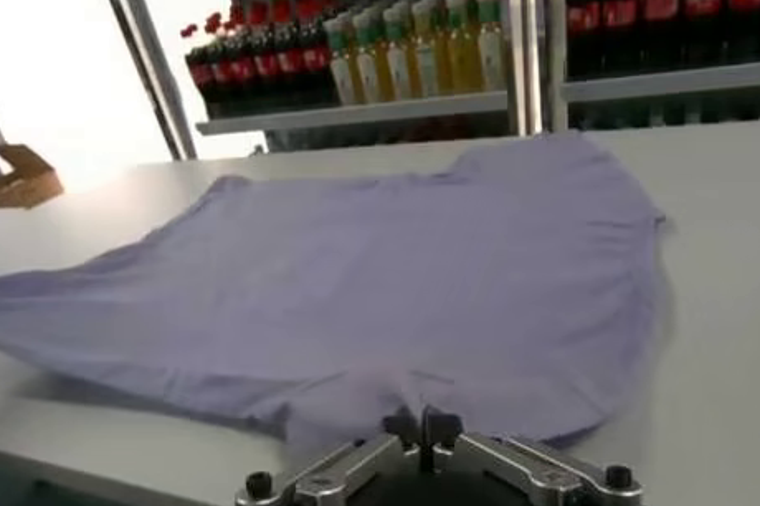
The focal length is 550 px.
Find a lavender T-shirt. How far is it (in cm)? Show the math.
Pixel: (370, 276)
Opposite edges: (14, 357), (661, 272)
Span in the image = √((661 - 14)² + (357 - 272)²) = 653 px
Actual span ≈ 51.6 cm
Depth = focal length · actual span / span in the image = 550 · 51.6 / 653 = 43.5 cm
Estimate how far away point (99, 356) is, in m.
0.427
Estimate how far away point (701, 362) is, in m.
0.334
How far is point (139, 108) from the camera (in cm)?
232.2
